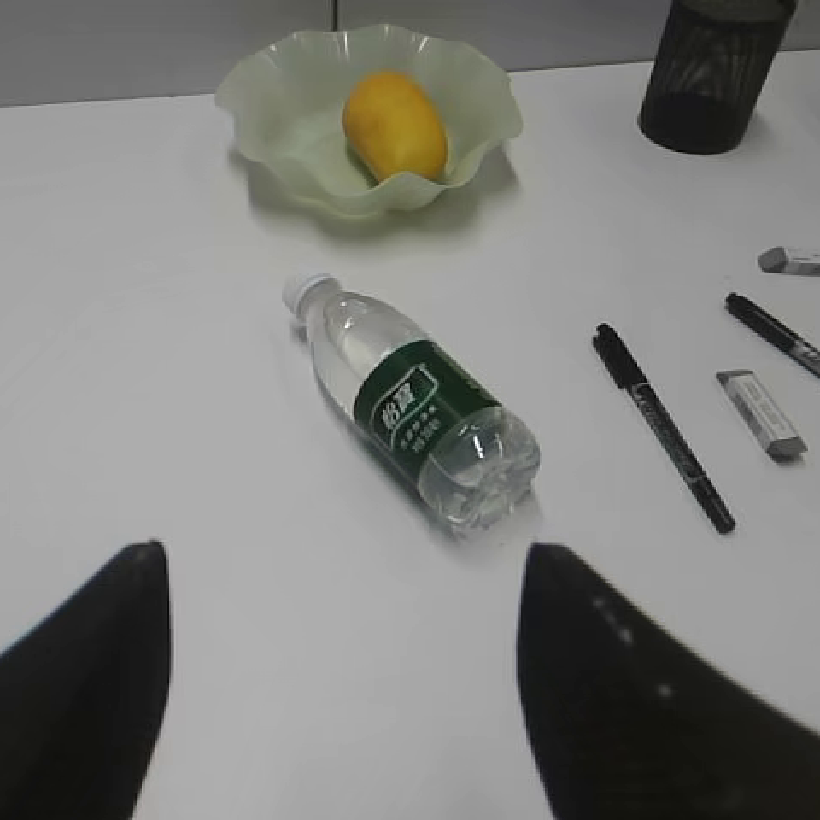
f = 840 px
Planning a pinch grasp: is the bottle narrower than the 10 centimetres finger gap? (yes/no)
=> yes
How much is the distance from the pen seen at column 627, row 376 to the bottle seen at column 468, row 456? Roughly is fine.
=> 14 centimetres
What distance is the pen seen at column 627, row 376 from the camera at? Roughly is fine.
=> 47 centimetres
